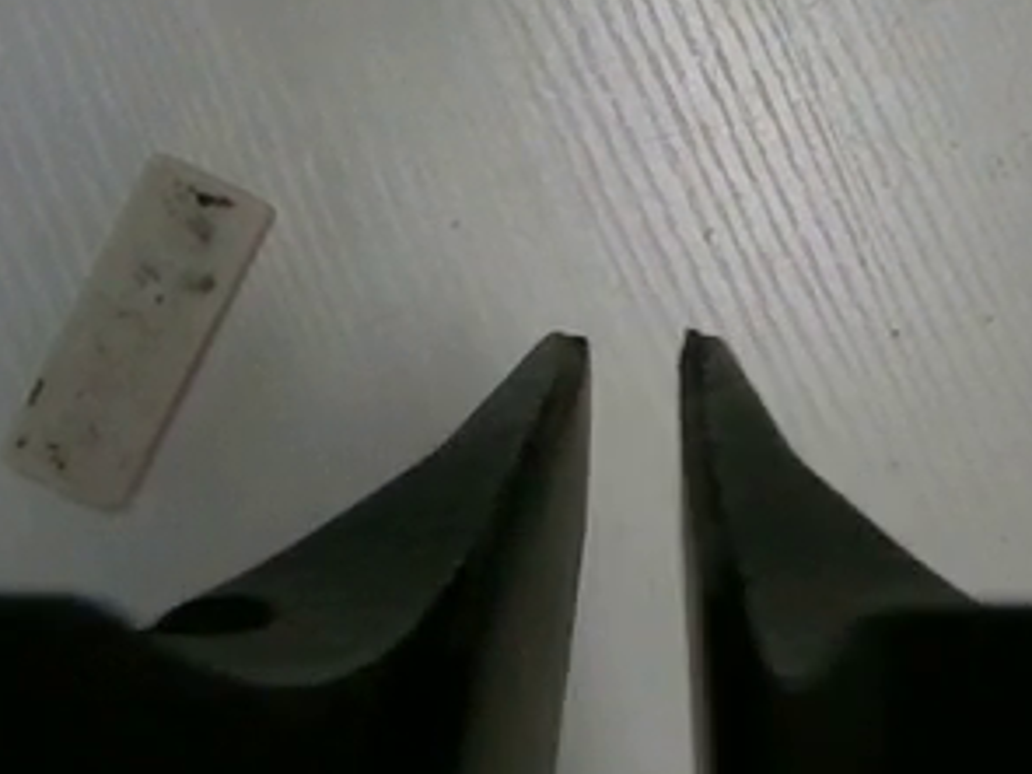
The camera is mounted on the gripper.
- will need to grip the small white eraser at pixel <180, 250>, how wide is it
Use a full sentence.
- To grasp the small white eraser at pixel <180, 250>, the gripper must open about 0.022 m.
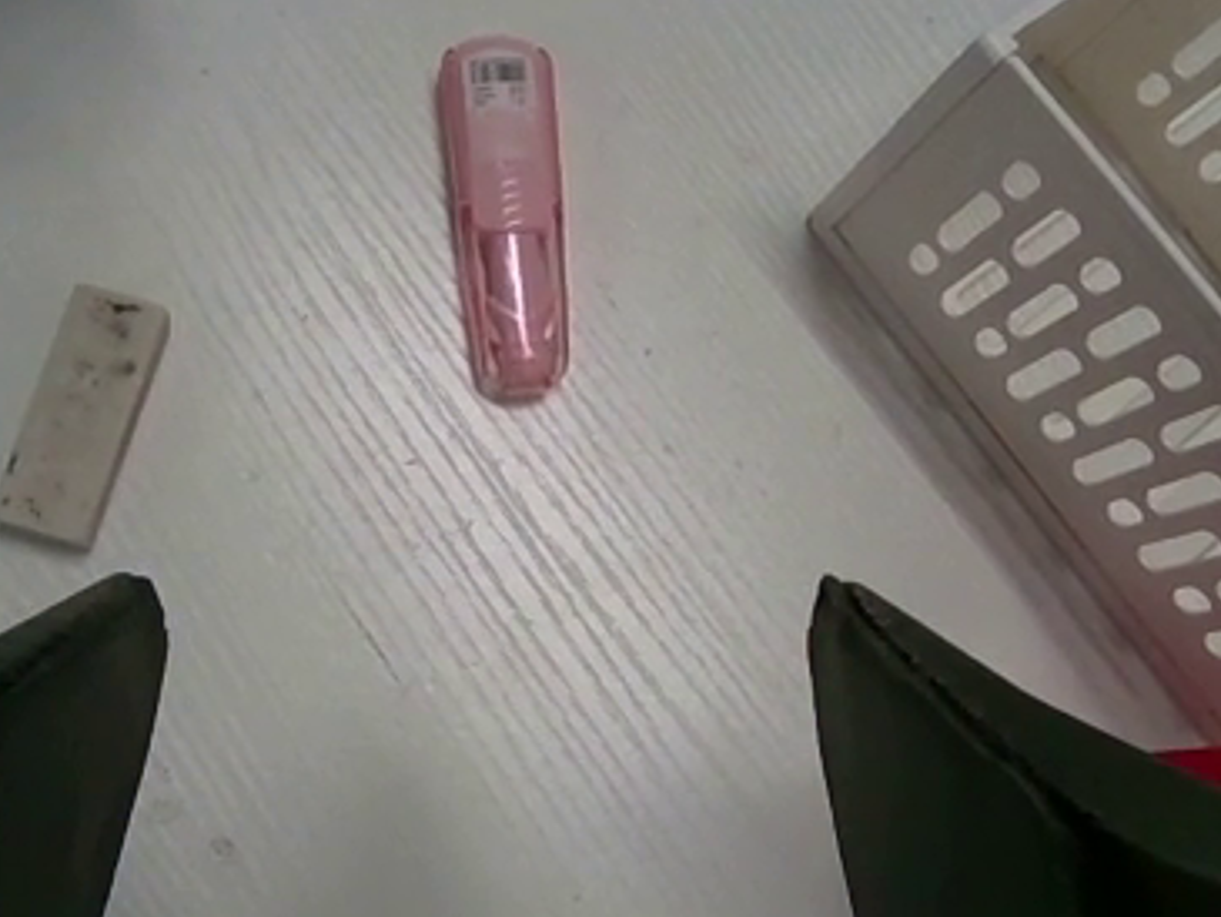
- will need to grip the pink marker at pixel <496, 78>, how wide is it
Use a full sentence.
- To grasp the pink marker at pixel <496, 78>, the gripper must open about 0.025 m.
